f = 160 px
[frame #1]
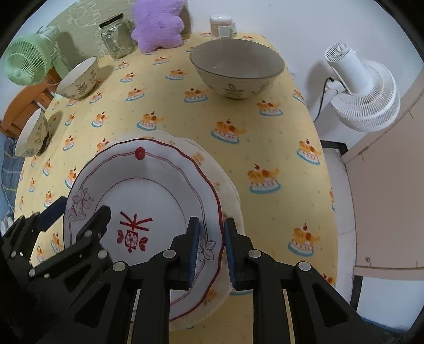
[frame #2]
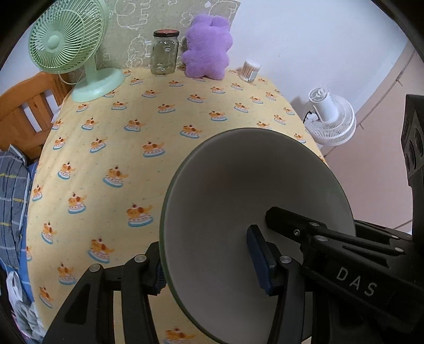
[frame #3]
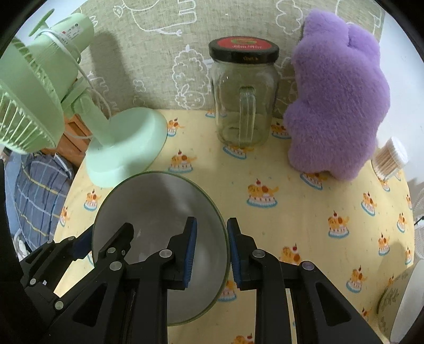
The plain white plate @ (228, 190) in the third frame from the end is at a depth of 13.2 cm.
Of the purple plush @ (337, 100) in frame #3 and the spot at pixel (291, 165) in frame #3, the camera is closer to the purple plush @ (337, 100) in frame #3.
